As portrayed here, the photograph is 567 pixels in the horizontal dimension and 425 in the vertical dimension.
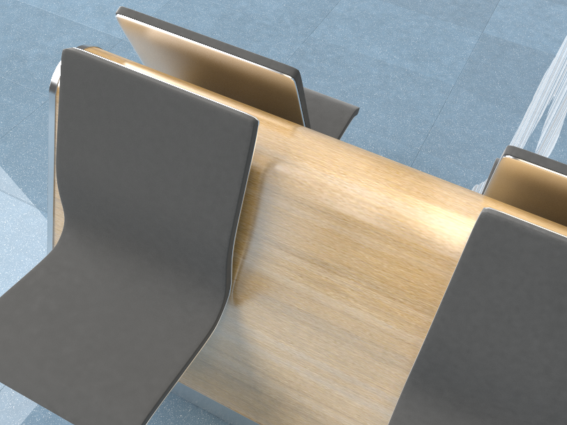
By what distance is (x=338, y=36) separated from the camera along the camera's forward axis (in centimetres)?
301

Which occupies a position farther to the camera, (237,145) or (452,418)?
(452,418)

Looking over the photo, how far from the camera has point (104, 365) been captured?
1423 millimetres

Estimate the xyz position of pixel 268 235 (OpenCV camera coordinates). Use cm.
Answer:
(-4, 5, 143)

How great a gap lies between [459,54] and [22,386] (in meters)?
2.41

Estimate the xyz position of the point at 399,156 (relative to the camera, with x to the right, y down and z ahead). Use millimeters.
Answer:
(469, -227, 2491)

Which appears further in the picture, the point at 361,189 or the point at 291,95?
the point at 291,95

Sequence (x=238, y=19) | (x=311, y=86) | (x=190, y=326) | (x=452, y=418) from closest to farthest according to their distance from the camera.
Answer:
1. (x=452, y=418)
2. (x=190, y=326)
3. (x=311, y=86)
4. (x=238, y=19)

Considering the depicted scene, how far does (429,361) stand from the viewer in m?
1.31

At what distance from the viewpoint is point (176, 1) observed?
3133mm

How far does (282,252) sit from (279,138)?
26cm

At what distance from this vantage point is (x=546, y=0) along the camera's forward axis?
3.33 m

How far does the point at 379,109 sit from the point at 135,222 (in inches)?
58.2

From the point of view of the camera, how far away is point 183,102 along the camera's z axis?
1303 millimetres

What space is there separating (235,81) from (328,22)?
1723mm

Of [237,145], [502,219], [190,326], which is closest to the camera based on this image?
[502,219]

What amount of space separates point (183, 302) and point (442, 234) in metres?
0.67

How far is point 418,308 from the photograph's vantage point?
1.34 meters

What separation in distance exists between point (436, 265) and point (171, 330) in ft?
2.16

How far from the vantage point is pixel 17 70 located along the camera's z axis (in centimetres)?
272

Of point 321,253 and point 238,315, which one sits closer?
point 321,253

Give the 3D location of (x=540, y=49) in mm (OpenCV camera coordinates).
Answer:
(1273, -805, 3025)

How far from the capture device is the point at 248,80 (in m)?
1.48
